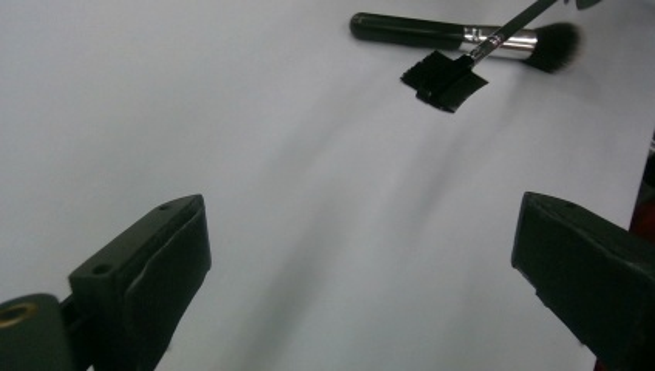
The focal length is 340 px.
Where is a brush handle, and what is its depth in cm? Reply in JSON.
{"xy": [408, 31], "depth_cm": 22.9}
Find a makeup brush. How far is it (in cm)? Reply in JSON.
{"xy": [544, 45], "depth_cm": 23.1}
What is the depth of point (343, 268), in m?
0.167
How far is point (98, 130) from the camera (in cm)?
18.5
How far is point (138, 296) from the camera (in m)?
0.062
